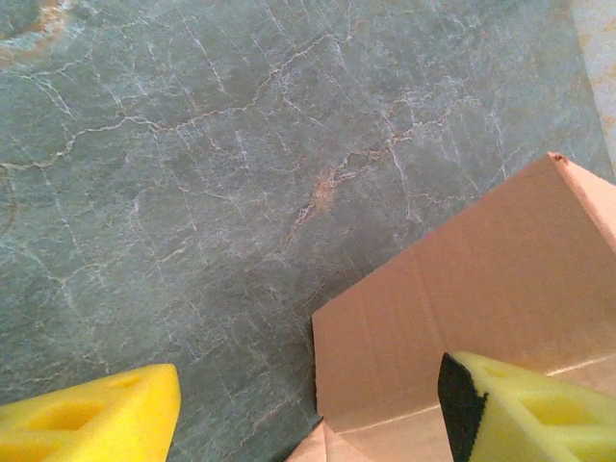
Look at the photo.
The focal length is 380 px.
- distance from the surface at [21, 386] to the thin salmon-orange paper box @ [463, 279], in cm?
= 11.7
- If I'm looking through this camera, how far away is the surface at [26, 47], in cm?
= 10.9
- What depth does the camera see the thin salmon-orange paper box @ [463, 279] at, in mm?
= 100
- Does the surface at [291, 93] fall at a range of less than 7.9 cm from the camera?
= no
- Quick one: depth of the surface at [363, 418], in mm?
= 122
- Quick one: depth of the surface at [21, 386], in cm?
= 9.5
